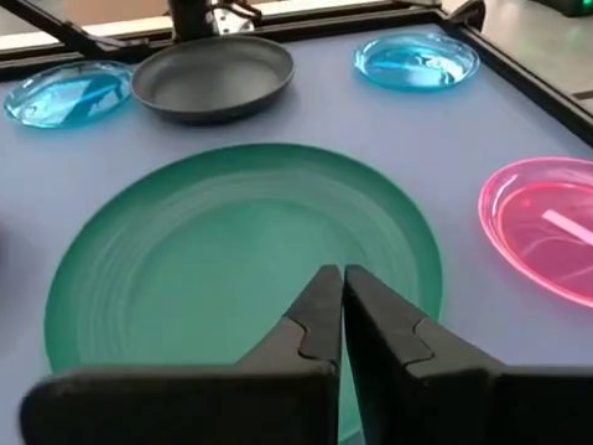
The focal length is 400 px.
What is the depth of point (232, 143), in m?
0.429
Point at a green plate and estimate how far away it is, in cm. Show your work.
Position in the image: (192, 260)
Endpoints: (49, 295), (419, 212)
Apparent span = sqrt((419 - 49)^2 + (295 - 212)^2) = 379 px
Physical span: about 25.9 cm
Depth = focal length * physical span / apparent span = 400 * 25.9 / 379 = 27.3 cm
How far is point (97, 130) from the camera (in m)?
0.458
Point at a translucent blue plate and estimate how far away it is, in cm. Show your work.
Position in the image: (420, 61)
Endpoints: (354, 61), (478, 61)
Apparent span = 478 - 354 = 124 px
Physical span: about 16.1 cm
Depth = focal length * physical span / apparent span = 400 * 16.1 / 124 = 51.9 cm
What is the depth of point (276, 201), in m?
0.336
